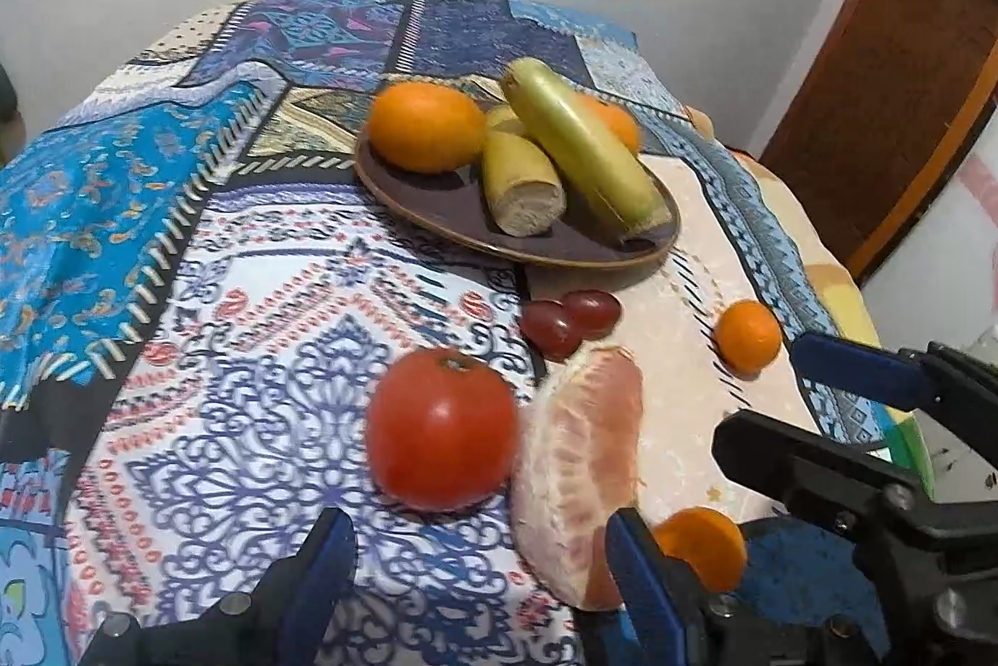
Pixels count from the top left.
Prompt: How broad is the red tomato located at [442, 414]?
Response: 41 mm.

Prompt: So which is further, the red tomato located at [442, 414] or the brown plate located at [446, 205]?
Response: The brown plate.

Prompt: Report the depth value at the patchwork cloth located at [189, 254].
Response: 173 mm.

